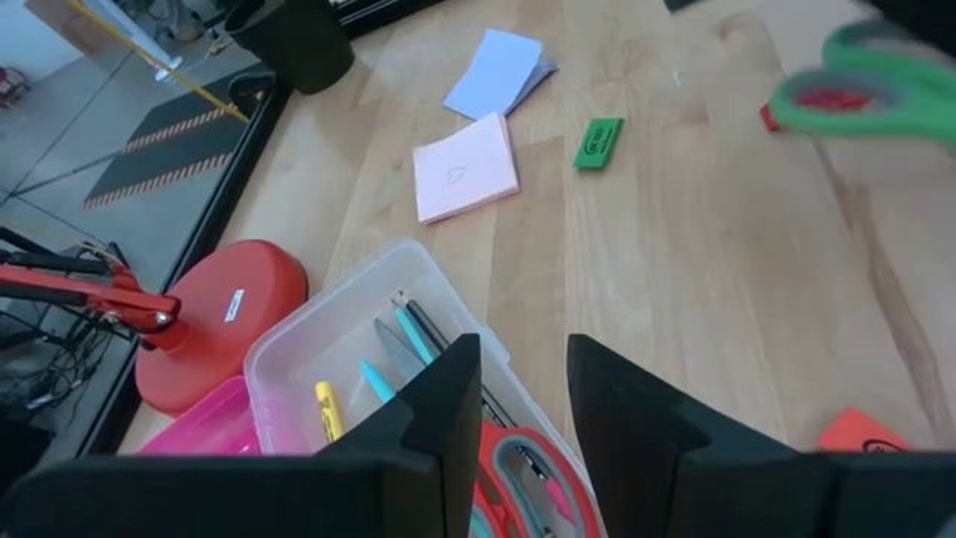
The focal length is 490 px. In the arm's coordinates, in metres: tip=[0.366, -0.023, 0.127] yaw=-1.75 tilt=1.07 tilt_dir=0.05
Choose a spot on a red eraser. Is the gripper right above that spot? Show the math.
Red eraser: at (855, 434)
Going straight down, the gripper lands at: (626, 497)
Offset right in the picture ≈ 0.088 m
Offset up in the picture ≈ 0.012 m
Picture right, in the arm's axes = (cos(yaw), sin(yaw)) = (cos(-1.75), sin(-1.75)) = (-0.178, -0.984)
Picture up, in the arm's axes = (-sin(yaw), cos(yaw)) = (0.984, -0.178)
Move = offset right × picture right + offset up × picture up = 0.088 × (-0.178, -0.984) + 0.012 × (0.984, -0.178) = (-0.004, -0.089) m
New position = tip + move = (0.366, -0.023) + (-0.004, -0.089) = (0.362, -0.112) m
Length of the move = √((-0.004)² + (-0.089)²) = 0.089 m
Lined up (within 0.02 m)? 0.089 ≥ 0.02, so no
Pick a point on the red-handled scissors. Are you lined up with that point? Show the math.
Red-handled scissors: at (505, 508)
Going straight down, the gripper lands at: (626, 497)
Offset right in the picture ≈ -0.048 m
Offset up in the picture ≈ -0.004 m
Picture right, in the arm's axes = (cos(yaw), sin(yaw)) = (cos(-1.75), sin(-1.75)) = (-0.178, -0.984)
Picture up, in the arm's axes = (-sin(yaw), cos(yaw)) = (0.984, -0.178)
Move = offset right × picture right + offset up × picture up = -0.048 × (-0.178, -0.984) + (-0.004) × (0.984, -0.178) = (0.005, 0.048) m
New position = tip + move = (0.366, -0.023) + (0.005, 0.048) = (0.371, 0.025) m
Length of the move = √(0.005² + 0.048²) = 0.048 m
Lined up (within 0.02 m)? 0.048 ≥ 0.02, so no
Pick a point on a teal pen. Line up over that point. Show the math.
Teal pen: at (377, 380)
Going straight down, the gripper lands at: (626, 497)
Offset right in the picture ≈ -0.128 m
Offset up in the picture ≈ 0.074 m
Picture right, in the arm's axes = (cos(yaw), sin(yaw)) = (cos(-1.75), sin(-1.75)) = (-0.178, -0.984)
Picture up, in the arm's axes = (-sin(yaw), cos(yaw)) = (0.984, -0.178)
Move = offset right × picture right + offset up × picture up = -0.128 × (-0.178, -0.984) + 0.074 × (0.984, -0.178) = (0.096, 0.113) m
New position = tip + move = (0.366, -0.023) + (0.096, 0.113) = (0.462, 0.090) m
Length of the move = √(0.096² + 0.113²) = 0.148 m
Lined up to begin with (within 0.02 m)? 0.148 ≥ 0.02, so no
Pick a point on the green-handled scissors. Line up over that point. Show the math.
Green-handled scissors: at (907, 82)
Going straight down, the gripper lands at: (626, 497)
Offset right in the picture ≈ 0.137 m
Offset up in the picture ≈ 0.113 m
Picture right, in the arm's axes = (cos(yaw), sin(yaw)) = (cos(-1.75), sin(-1.75)) = (-0.178, -0.984)
Picture up, in the arm's axes = (-sin(yaw), cos(yaw)) = (0.984, -0.178)
Move = offset right × picture right + offset up × picture up = 0.137 × (-0.178, -0.984) + 0.113 × (0.984, -0.178) = (0.087, -0.155) m
New position = tip + move = (0.366, -0.023) + (0.087, -0.155) = (0.453, -0.178) m
Length of the move = √(0.087² + (-0.155)²) = 0.178 m
Lined up to begin with (within 0.02 m)? 0.178 ≥ 0.02, so no
